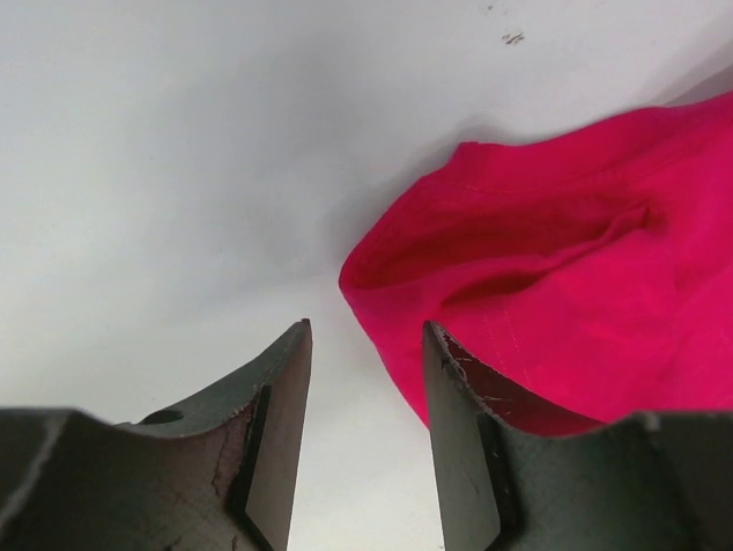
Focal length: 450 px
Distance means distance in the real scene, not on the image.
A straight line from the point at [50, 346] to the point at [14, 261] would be 3 cm long.
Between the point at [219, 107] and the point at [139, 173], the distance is 3 cm.
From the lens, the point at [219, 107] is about 15 cm away.
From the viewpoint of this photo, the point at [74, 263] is 15 cm away.
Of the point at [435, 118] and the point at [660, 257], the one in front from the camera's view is the point at [435, 118].
